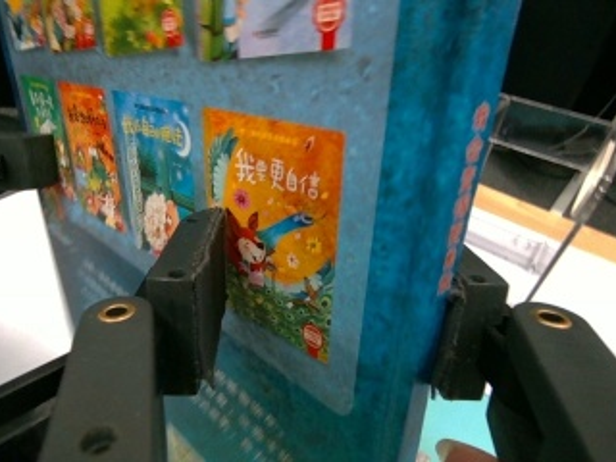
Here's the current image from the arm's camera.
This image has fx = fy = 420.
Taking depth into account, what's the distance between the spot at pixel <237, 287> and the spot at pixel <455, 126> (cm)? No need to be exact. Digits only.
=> 6
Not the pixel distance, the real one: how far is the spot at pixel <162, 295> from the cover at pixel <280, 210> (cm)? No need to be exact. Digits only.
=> 3
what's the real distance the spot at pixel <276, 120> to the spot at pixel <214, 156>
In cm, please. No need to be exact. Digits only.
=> 2
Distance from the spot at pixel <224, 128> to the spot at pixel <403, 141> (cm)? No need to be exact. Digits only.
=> 4
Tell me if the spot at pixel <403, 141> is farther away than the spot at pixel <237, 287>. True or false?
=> False
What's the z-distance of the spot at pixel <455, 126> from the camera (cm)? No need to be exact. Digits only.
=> 6
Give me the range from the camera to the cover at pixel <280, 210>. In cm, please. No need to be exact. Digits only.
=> 8
